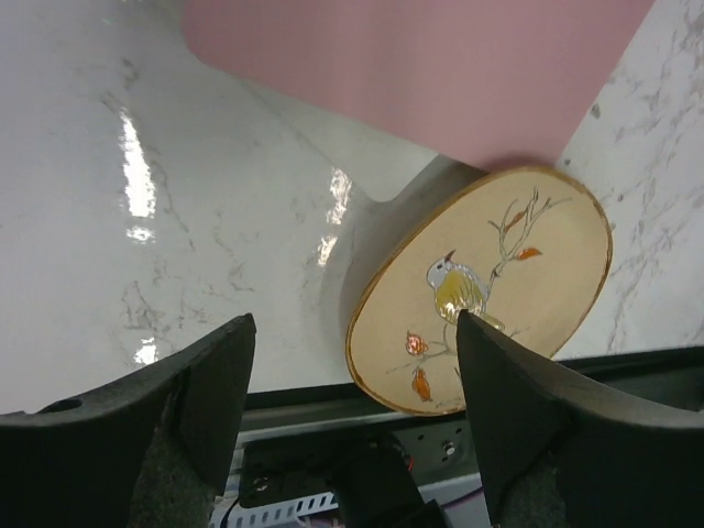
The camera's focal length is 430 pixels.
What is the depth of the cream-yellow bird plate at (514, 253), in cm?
28.0
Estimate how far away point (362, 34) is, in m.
0.182
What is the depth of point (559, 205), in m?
0.273
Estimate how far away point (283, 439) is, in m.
0.323
